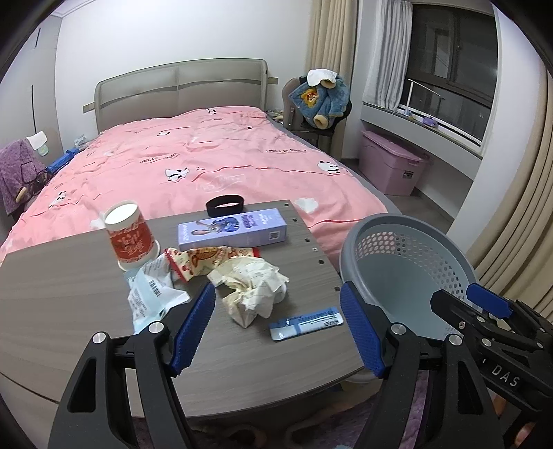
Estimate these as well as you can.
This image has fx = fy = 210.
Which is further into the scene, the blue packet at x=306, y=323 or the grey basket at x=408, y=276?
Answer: That would be the grey basket.
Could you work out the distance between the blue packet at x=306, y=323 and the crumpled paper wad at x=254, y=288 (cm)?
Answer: The distance is about 7.2 centimetres.
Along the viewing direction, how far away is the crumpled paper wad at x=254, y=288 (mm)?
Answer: 205 millimetres.
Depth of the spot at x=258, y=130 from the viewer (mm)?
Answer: About 1177 millimetres.
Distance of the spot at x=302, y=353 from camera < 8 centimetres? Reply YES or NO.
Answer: NO
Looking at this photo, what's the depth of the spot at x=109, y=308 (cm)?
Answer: Its depth is about 19.8 centimetres.
